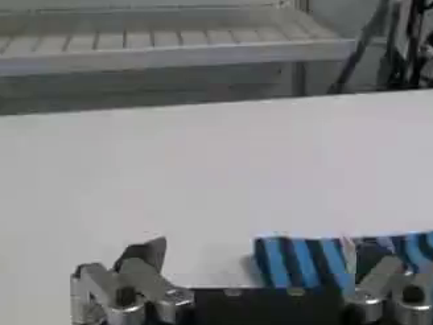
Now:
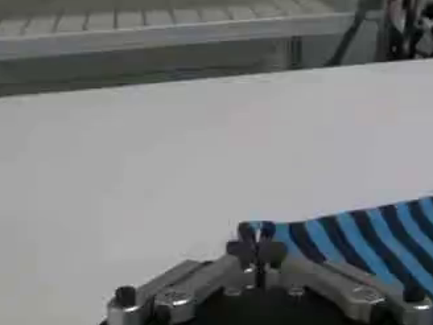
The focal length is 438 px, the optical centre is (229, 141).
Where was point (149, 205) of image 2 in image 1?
[143, 225]
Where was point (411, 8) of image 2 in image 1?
[414, 36]
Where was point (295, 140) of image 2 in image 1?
[286, 167]
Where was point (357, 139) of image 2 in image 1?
[345, 167]
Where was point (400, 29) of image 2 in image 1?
[403, 56]
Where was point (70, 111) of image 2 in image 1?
[75, 131]
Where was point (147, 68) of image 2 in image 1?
[154, 85]
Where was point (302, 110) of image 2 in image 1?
[296, 137]
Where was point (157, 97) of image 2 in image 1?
[158, 119]
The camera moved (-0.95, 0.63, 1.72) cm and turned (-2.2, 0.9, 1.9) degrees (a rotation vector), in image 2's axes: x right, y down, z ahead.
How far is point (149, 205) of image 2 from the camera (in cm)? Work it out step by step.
Match in image 1: (143, 225)
Lens distortion: small
Without the rotation = (143, 225) rotated by (2.2, -0.9, -1.9) degrees = (139, 211)
Shift in x = 139 - 149 = -10 px
Pixels from centre = 139 - 229 = -90 px
Depth = (focal length · move right - pixels from centre · move ahead) / shift = (438 · (-0.95) - (-90) · 1.72) / (-10) = (-416.1 - (-154.8)) / (-10) = -261.3 / (-10) = 26.1 cm
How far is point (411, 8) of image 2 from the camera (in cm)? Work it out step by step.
Match in image 1: (414, 36)
Lens distortion: small
Without the rotation = (414, 36) rotated by (2.2, -0.9, -1.9) degrees = (404, 13)
Shift in x = 404 - 411 = -7 px, too small to triangulate
Estimated depth ≈ 102.2 cm
